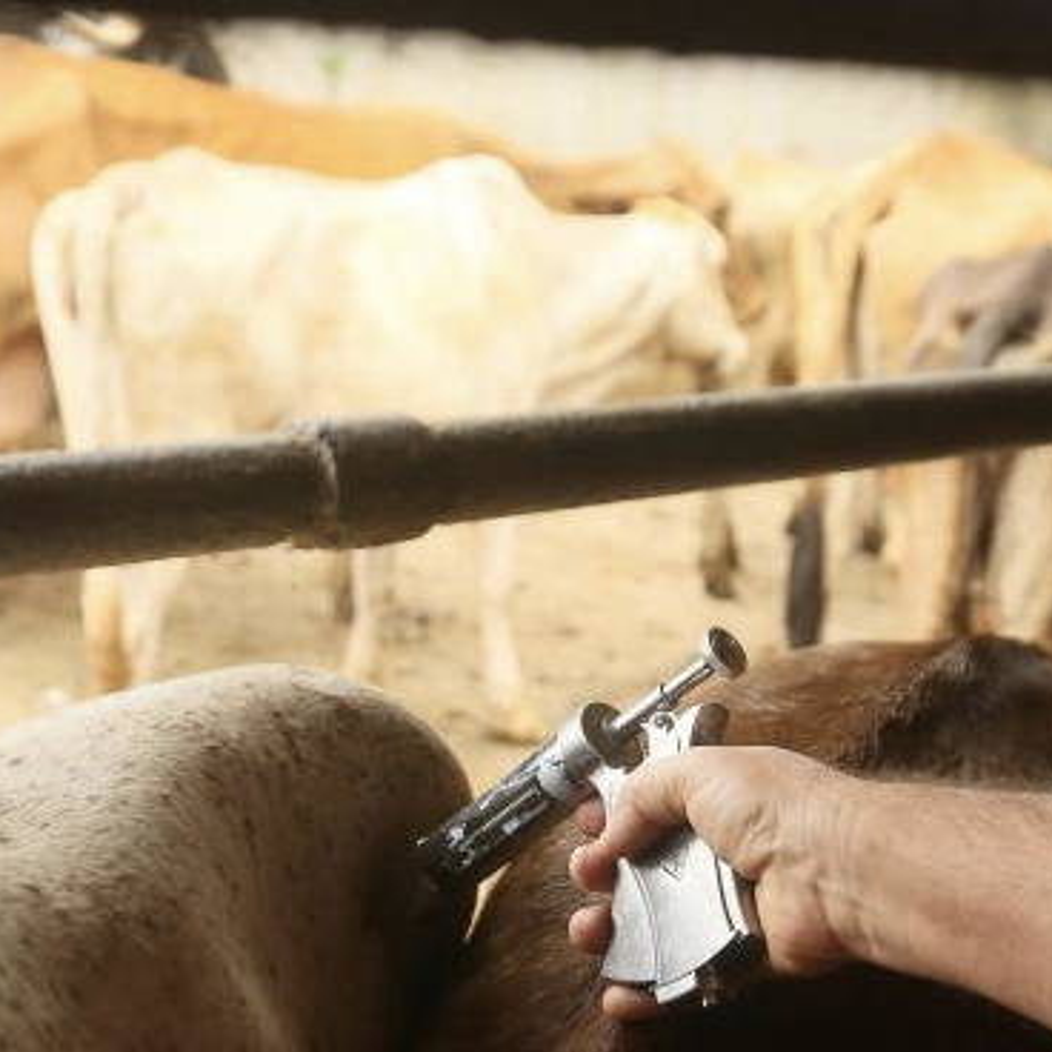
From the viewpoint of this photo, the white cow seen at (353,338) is 4.94 metres away.
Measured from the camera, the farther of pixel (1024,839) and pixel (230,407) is pixel (230,407).
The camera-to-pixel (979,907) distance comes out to 1.75 metres.
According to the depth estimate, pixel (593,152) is 5.58 metres from the camera.
